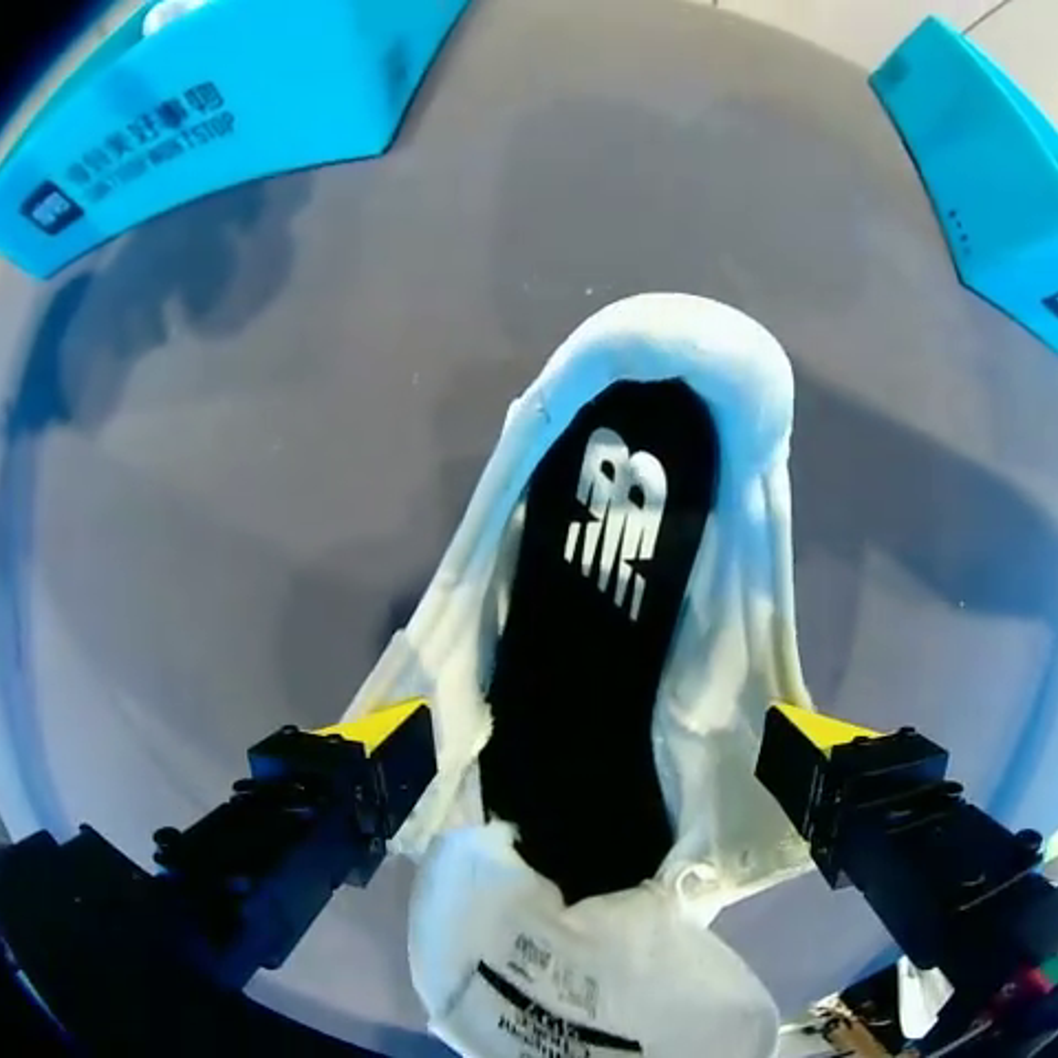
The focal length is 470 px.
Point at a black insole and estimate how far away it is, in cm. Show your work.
Location: (602, 662)
Opposite edges: (503, 626), (669, 647)
Apparent size = √((669 − 503)² + (647 − 626)²) = 167 px
True size ≈ 5.6 cm
Depth = focal length × true size ÷ apparent size = 470 × 5.6 ÷ 167 = 15.8 cm
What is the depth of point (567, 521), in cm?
15.1
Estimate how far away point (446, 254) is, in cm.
17.5
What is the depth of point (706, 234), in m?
0.199
